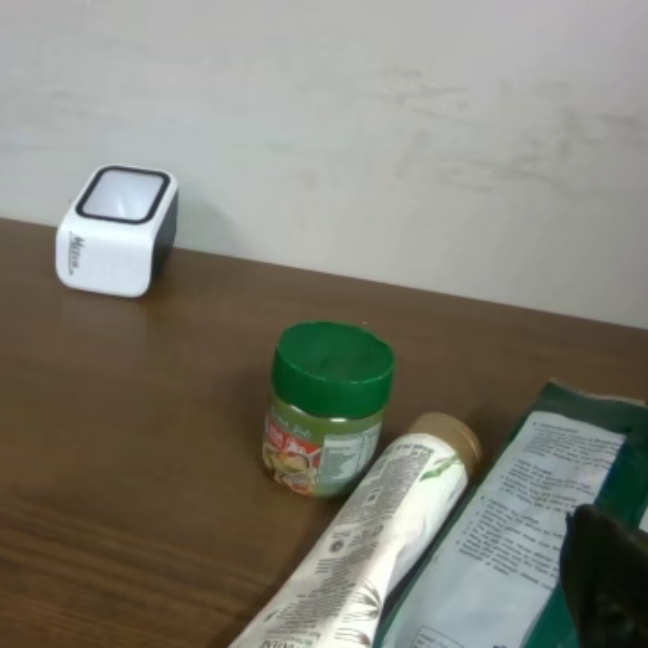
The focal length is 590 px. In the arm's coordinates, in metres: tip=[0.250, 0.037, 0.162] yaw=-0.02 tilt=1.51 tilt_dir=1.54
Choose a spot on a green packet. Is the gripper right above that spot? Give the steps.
Green packet: pixel (533, 513)
Going straight down, the gripper lands: below the image
Gap right in the image: about 0.146 m
Gap up in the image: about 0.140 m
Image right, in the arm's axes = (cos(yaw), sin(yaw)) = (cos(-0.02), sin(-0.02)) = (1.000, -0.020)
Image up, in the arm's axes = (-sin(yaw), cos(yaw)) = (0.020, 1.000)
Move = gap right * image right + gap up * image up = 0.146 * (1.000, -0.020) + 0.140 * (0.020, 1.000) = (0.149, 0.137) m
Target = tip + move = (0.250, 0.037) + (0.149, 0.137) = (0.399, 0.174) m
Distance to move = sqrt(0.149^2 + 0.137^2) = 0.202 m
Lined up (within 0.02 m)? 0.202 >= 0.02, so no
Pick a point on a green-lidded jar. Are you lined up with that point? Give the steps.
Green-lidded jar: pixel (330, 413)
Going straight down, the gripper lands: below the image
Gap right in the image: about 0.046 m
Gap up in the image: about 0.180 m
Image right, in the arm's axes = (cos(yaw), sin(yaw)) = (cos(-0.02), sin(-0.02)) = (1.000, -0.020)
Image up, in the arm's axes = (-sin(yaw), cos(yaw)) = (0.020, 1.000)
Move = gap right * image right + gap up * image up = 0.046 * (1.000, -0.020) + 0.180 * (0.020, 1.000) = (0.050, 0.179) m
Target = tip + move = (0.250, 0.037) + (0.050, 0.179) = (0.300, 0.216) m
Distance to move = sqrt(0.050^2 + 0.179^2) = 0.186 m
Lined up (within 0.02 m)? 0.186 >= 0.02, so no
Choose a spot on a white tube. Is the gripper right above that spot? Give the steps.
White tube: pixel (362, 539)
Going straight down, the gripper lands: below the image
Gap right in the image: about 0.060 m
Gap up in the image: about 0.123 m
Image right, in the arm's axes = (cos(yaw), sin(yaw)) = (cos(-0.02), sin(-0.02)) = (1.000, -0.020)
Image up, in the arm's axes = (-sin(yaw), cos(yaw)) = (0.020, 1.000)
Move = gap right * image right + gap up * image up = 0.060 * (1.000, -0.020) + 0.123 * (0.020, 1.000) = (0.062, 0.122) m
Target = tip + move = (0.250, 0.037) + (0.062, 0.122) = (0.312, 0.159) m
Distance to move = sqrt(0.062^2 + 0.122^2) = 0.137 m
Lined up (within 0.02 m)? 0.137 >= 0.02, so no
